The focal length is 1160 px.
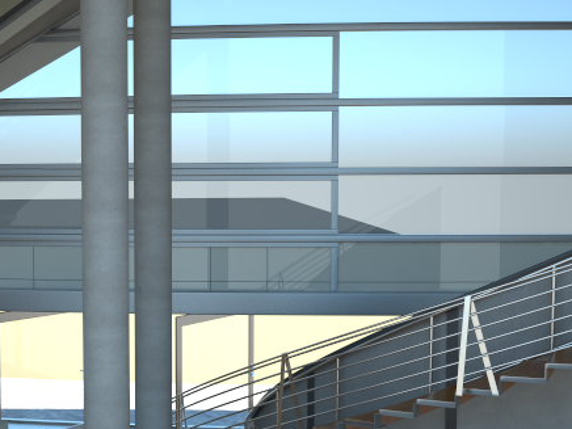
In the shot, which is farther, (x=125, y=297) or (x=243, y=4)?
(x=243, y=4)

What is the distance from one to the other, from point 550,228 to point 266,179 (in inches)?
149

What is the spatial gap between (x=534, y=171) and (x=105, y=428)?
8267 mm

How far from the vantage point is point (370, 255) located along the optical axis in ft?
51.0

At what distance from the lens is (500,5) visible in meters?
15.6

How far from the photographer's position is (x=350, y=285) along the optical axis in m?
15.5

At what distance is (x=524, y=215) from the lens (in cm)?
1571

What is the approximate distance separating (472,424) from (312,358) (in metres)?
14.3

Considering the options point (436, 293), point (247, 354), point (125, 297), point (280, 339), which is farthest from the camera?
point (280, 339)

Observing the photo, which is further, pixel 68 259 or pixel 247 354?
pixel 247 354

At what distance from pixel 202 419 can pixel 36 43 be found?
5567 millimetres

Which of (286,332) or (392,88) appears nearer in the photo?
(392,88)

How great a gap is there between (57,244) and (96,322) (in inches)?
262

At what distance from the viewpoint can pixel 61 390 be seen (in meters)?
16.5

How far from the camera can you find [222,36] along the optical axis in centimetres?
1543

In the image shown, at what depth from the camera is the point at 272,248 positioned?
15500 millimetres

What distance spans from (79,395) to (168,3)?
7434 mm

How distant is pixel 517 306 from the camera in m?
10.6

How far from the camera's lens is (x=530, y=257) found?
51.6 ft

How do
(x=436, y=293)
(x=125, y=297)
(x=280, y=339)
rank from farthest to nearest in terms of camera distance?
1. (x=280, y=339)
2. (x=436, y=293)
3. (x=125, y=297)

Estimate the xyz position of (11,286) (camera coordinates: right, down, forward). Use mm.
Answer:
(-3782, 988, 15741)

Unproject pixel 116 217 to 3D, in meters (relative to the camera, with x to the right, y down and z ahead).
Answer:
(-1.35, 0.02, 9.20)

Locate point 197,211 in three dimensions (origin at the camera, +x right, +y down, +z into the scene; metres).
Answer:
(-1.18, -0.04, 15.51)
